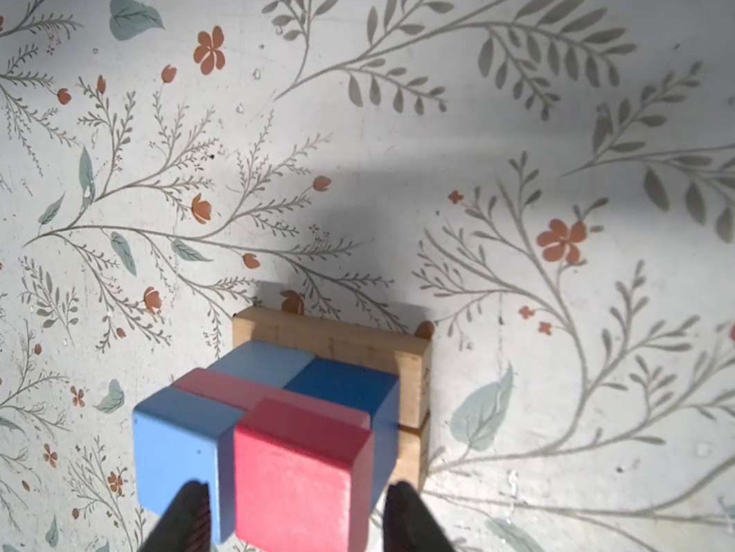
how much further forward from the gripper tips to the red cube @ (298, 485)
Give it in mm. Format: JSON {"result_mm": 8}
